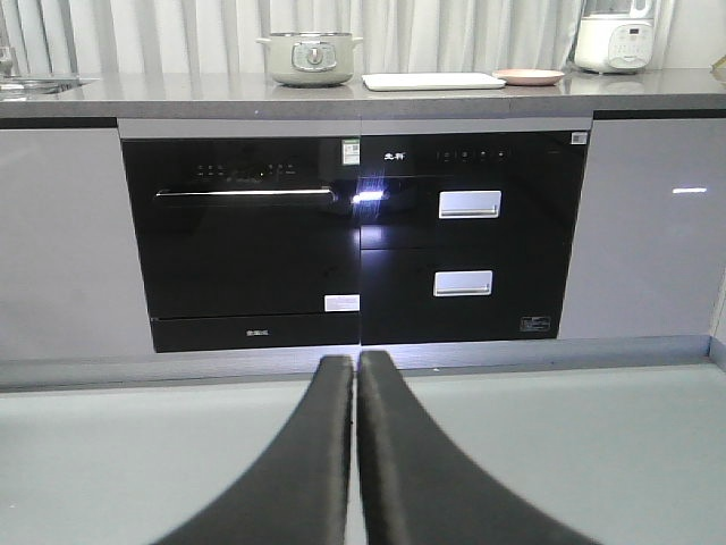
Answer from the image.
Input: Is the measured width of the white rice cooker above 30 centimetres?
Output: no
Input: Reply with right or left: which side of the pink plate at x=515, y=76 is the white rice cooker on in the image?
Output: left
